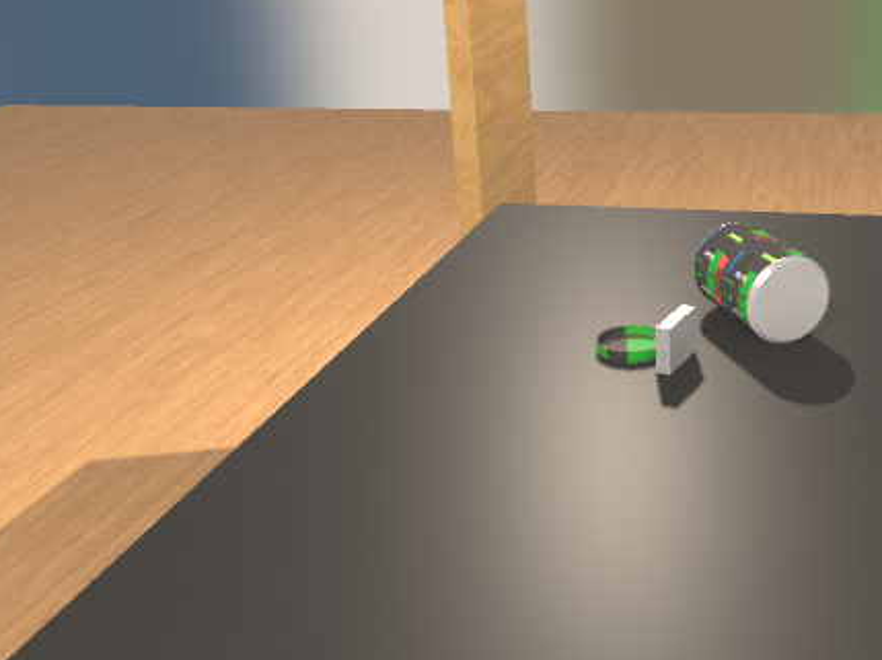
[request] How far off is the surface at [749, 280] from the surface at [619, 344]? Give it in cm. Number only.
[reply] 11.7
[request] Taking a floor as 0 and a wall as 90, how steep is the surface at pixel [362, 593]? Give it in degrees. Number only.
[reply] 0
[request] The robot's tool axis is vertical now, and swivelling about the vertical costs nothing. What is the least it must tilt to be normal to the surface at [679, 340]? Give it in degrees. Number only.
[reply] 90
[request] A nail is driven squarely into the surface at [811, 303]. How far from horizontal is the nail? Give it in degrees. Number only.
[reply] 0
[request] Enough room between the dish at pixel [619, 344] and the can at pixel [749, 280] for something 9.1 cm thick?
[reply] No
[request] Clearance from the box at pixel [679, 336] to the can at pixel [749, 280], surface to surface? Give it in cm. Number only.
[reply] 3.7
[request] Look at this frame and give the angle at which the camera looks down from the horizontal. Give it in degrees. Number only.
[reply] 22
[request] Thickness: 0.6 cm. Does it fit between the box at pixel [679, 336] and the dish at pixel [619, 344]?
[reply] Yes
